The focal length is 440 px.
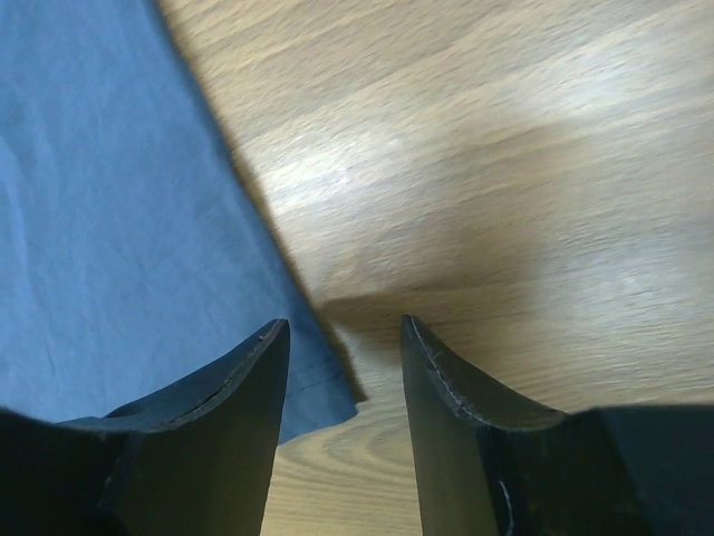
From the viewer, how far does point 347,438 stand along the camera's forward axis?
0.17 metres

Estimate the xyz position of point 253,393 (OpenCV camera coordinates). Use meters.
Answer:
(-0.024, 0.028, 0.102)

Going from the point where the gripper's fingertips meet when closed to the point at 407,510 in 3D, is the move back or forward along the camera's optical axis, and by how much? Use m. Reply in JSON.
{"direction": "forward", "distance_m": 0.021}

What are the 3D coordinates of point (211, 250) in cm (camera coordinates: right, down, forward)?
(-5.7, -0.8, 17.1)

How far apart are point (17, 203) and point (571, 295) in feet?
0.78

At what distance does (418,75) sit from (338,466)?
0.15m

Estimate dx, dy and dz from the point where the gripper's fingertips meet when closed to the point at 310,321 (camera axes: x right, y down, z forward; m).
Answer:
(-0.012, -0.001, 0.012)

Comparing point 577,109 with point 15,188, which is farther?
point 15,188

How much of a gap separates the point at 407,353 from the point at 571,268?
54 millimetres

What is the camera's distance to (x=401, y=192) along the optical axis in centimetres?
13.8

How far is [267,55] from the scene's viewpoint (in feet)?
0.47

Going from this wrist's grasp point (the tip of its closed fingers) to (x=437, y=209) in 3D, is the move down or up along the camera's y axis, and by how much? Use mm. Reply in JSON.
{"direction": "up", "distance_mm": 38}

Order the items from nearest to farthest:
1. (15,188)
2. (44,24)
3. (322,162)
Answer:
(322,162) → (44,24) → (15,188)

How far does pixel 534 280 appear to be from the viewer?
0.13m

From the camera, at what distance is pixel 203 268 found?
6.90 inches

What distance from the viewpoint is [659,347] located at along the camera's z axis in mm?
123

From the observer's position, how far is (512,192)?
0.416ft

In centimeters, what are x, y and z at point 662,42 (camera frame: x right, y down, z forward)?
(7.4, -5.5, 10.6)

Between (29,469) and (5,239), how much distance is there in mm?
231

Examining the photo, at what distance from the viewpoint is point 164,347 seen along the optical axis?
0.20m

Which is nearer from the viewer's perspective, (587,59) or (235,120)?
(587,59)

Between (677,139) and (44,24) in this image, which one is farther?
(44,24)

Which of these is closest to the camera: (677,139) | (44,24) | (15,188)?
(677,139)

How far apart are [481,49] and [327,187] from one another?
61 mm

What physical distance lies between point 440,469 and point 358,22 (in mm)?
121

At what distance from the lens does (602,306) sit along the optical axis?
12.6cm

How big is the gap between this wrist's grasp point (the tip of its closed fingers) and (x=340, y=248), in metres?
0.03
